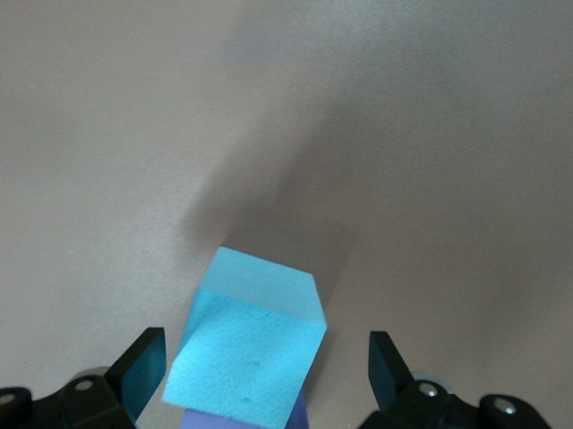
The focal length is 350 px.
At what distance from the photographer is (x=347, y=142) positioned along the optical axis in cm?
19.6

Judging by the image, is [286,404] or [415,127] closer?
[286,404]

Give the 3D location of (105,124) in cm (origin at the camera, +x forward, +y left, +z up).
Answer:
(18.8, 10.0, 5.1)

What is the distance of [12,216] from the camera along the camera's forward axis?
0.641 ft

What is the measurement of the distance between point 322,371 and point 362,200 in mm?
115

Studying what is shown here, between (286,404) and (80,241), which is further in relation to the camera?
(80,241)

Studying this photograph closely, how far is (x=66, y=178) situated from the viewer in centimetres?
19.3

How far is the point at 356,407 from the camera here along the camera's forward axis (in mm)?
233

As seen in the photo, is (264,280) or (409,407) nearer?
(409,407)

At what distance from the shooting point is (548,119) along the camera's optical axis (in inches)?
7.79

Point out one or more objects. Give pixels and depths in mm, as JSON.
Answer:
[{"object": "blue block", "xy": [249, 348], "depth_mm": 153}]

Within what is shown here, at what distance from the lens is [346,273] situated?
0.212 m

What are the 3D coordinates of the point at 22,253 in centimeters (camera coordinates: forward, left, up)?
(20.0, 15.5, -2.0)

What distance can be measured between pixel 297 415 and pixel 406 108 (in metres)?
0.174

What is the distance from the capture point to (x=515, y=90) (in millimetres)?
194

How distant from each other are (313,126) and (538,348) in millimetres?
208

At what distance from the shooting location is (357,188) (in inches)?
7.93

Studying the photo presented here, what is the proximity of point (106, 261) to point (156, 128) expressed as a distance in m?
0.084
